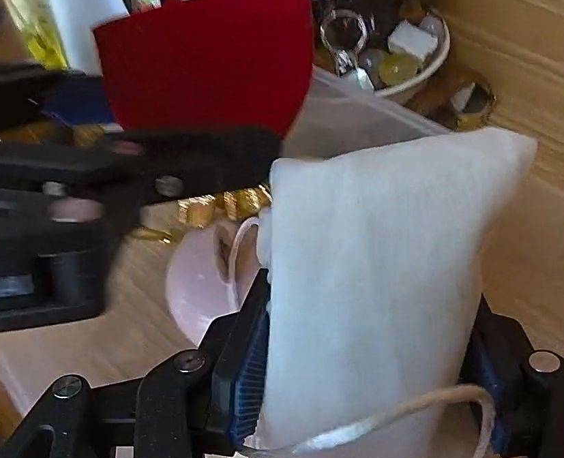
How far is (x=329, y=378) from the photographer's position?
7.8 cm

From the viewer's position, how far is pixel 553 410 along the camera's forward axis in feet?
0.19

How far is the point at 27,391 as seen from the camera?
0.18m

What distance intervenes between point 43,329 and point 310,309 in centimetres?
18.5

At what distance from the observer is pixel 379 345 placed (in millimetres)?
76

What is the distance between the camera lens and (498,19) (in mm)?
183

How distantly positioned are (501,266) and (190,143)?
0.421 ft

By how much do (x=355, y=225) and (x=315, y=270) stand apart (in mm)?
12

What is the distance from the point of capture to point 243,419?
75 mm

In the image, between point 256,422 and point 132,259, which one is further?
point 132,259

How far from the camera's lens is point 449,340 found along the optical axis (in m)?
0.08

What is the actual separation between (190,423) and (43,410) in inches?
1.18

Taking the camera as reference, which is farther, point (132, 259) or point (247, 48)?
point (132, 259)

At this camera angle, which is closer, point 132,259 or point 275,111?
point 275,111

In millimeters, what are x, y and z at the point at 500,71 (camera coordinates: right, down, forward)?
(124, -89, 206)

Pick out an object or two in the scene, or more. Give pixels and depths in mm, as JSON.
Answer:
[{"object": "white drawstring pouch", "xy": [387, 271], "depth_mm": 80}, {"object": "red pouch", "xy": [210, 60], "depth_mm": 132}]

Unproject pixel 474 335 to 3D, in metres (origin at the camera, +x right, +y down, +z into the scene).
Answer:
(0.040, 0.024, 0.083)

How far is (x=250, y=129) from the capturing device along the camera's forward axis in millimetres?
110
